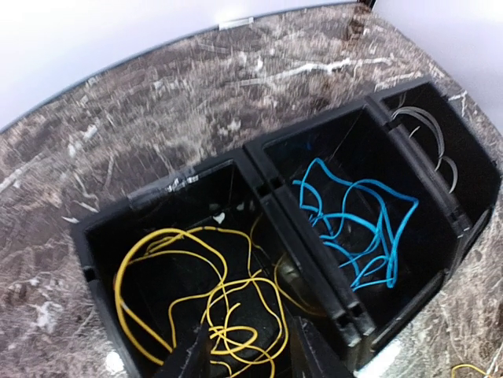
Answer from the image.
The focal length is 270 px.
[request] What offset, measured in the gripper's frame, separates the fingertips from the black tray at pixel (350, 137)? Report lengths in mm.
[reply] About 92 millimetres right, 37 millimetres up and 168 millimetres forward.
